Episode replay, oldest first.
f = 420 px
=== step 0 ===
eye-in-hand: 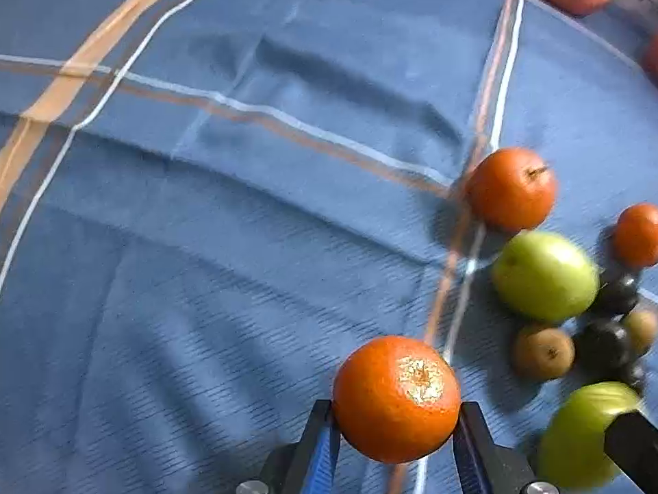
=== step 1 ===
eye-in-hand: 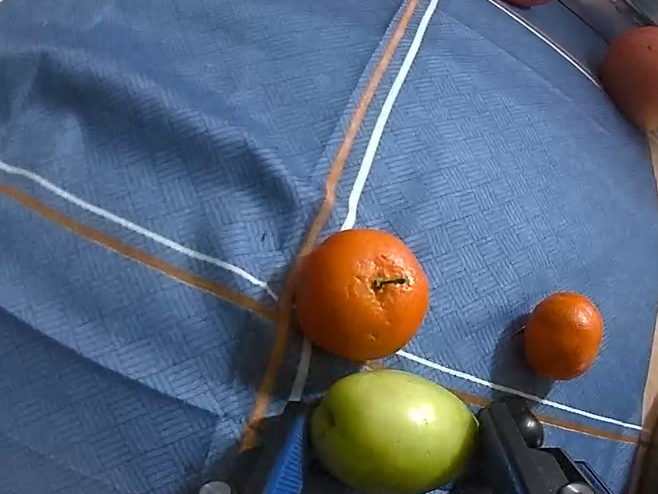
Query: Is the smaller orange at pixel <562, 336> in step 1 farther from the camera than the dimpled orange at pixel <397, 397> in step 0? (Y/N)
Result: Y.
